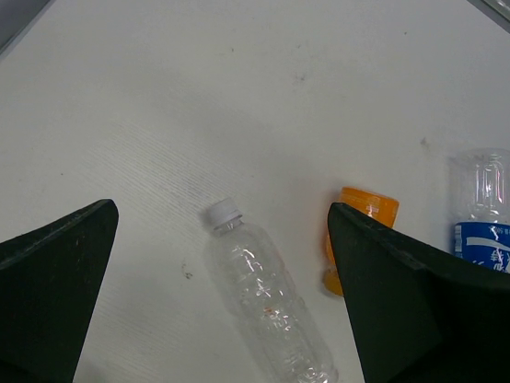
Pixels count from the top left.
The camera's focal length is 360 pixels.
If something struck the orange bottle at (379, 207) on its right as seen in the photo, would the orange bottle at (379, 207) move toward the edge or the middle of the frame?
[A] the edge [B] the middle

B

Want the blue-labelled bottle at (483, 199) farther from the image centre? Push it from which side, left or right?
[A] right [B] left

B

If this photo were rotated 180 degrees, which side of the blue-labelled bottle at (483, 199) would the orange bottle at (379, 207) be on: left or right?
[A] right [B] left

A

